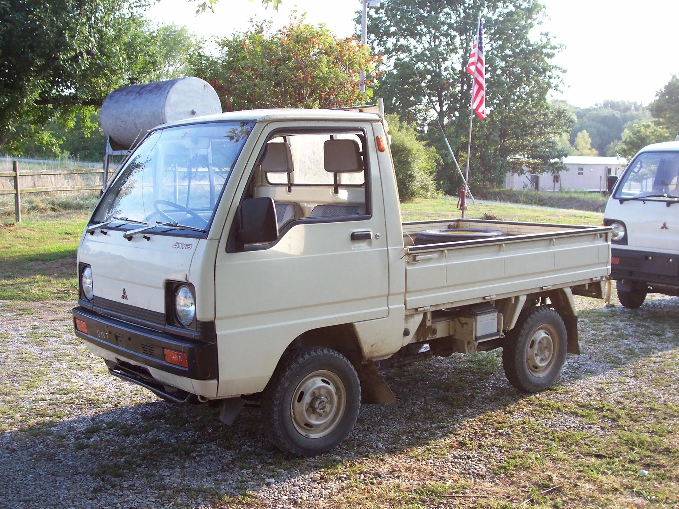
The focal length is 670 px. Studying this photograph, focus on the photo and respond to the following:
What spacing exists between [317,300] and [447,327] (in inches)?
60.0

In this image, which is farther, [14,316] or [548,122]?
[548,122]

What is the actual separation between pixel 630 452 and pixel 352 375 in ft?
6.68

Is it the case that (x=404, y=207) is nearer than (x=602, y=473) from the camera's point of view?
No

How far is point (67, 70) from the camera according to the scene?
13.4 metres

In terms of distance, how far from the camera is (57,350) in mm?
7059

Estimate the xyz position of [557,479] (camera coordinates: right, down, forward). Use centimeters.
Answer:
(139, 143, 424)

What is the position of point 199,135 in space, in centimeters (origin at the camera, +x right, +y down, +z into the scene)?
(-95, -81, 452)

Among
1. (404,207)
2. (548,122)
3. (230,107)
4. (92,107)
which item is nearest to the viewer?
(230,107)

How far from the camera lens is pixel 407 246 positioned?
5.64 m

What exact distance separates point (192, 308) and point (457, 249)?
6.96 feet

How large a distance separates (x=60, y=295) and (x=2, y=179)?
1399cm

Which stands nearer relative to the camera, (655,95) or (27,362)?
(27,362)

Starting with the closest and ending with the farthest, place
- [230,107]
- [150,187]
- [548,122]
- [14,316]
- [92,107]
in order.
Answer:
[150,187] < [14,316] < [230,107] < [92,107] < [548,122]

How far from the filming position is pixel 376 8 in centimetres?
4447

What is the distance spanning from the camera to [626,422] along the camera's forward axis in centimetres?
523

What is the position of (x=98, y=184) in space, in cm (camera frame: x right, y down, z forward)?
(-852, -248, 2353)

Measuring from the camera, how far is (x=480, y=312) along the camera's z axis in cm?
535

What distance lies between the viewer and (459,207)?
23.4m

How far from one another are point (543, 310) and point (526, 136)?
42442mm

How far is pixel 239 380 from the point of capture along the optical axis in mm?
4004

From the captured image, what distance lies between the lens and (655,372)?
6535 millimetres

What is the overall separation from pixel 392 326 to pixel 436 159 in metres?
38.5
